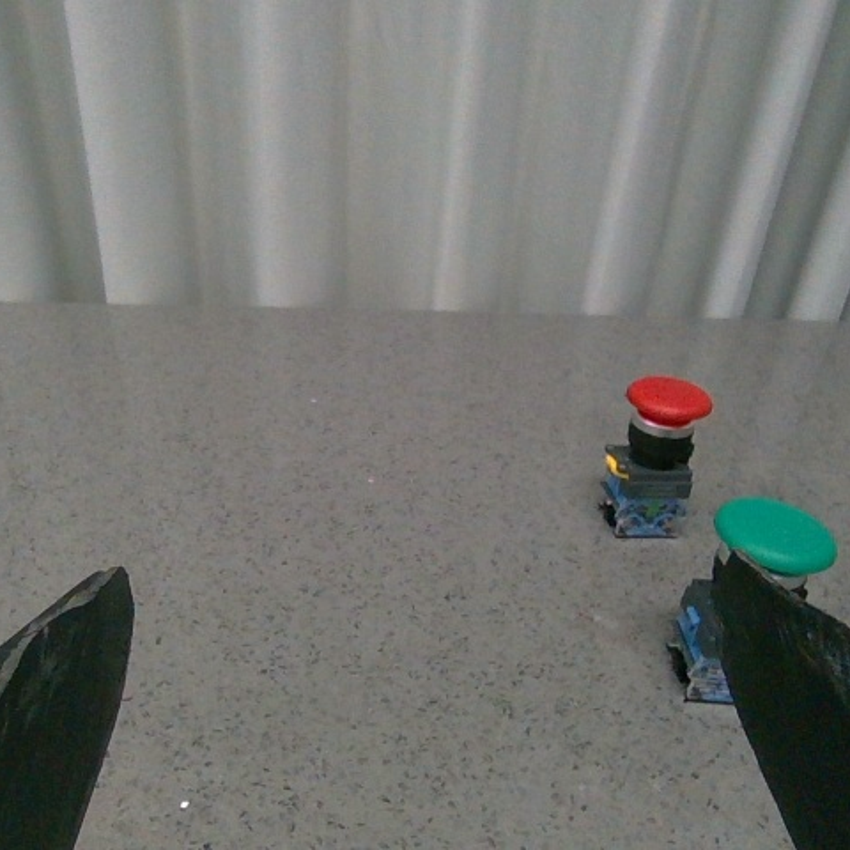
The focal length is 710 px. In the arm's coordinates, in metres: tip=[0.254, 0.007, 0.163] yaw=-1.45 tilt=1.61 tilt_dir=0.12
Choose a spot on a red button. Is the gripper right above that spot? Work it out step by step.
Red button: at (663, 399)
Where the gripper would land: below the image
Offset right in the image ≈ 0.139 m
Offset up in the image ≈ 0.217 m
Image right, in the arm's axes = (cos(yaw), sin(yaw)) = (cos(-1.45), sin(-1.45)) = (0.121, -0.993)
Image up, in the arm's axes = (-sin(yaw), cos(yaw)) = (0.993, 0.121)
Move = offset right * image right + offset up * image up = 0.139 * (0.121, -0.993) + 0.217 * (0.993, 0.121) = (0.232, -0.112) m
Target = tip + move = (0.254, 0.007) + (0.232, -0.112) = (0.486, -0.105) m
Distance to move = sqrt(0.232^2 + (-0.112)^2) = 0.258 m
Lined up (within 0.02 m)? 0.258 >= 0.02, so no
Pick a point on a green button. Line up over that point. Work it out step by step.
Green button: at (774, 532)
Where the gripper would land: below the image
Offset right in the image ≈ 0.141 m
Offset up in the image ≈ 0.120 m
Image right, in the arm's axes = (cos(yaw), sin(yaw)) = (cos(-1.45), sin(-1.45)) = (0.121, -0.993)
Image up, in the arm's axes = (-sin(yaw), cos(yaw)) = (0.993, 0.121)
Move = offset right * image right + offset up * image up = 0.141 * (0.121, -0.993) + 0.120 * (0.993, 0.121) = (0.136, -0.125) m
Target = tip + move = (0.254, 0.007) + (0.136, -0.125) = (0.390, -0.118) m
Distance to move = sqrt(0.136^2 + (-0.125)^2) = 0.185 m
Lined up to begin with (within 0.02 m)? 0.185 >= 0.02, so no
